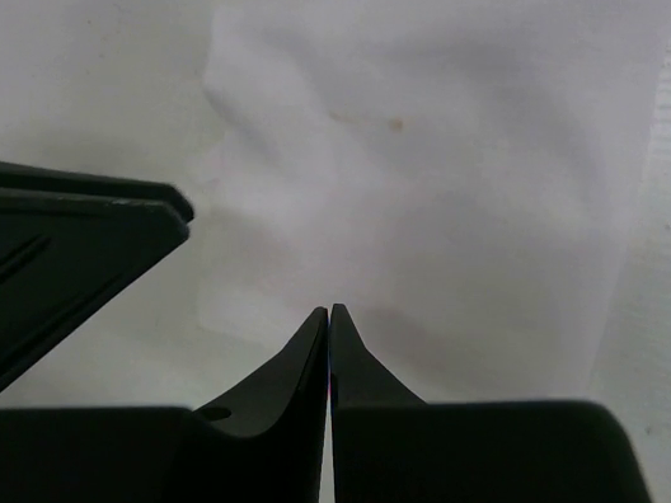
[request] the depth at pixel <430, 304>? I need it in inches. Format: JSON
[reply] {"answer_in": 7.9}
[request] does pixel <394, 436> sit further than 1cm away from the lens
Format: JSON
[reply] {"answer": true}
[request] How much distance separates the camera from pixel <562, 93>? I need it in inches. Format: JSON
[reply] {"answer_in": 6.6}
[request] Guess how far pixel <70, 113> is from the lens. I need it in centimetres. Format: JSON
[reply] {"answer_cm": 32.1}
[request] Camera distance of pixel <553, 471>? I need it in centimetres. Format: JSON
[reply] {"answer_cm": 3.0}
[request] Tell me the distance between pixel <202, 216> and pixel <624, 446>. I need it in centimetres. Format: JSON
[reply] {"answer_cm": 25.1}
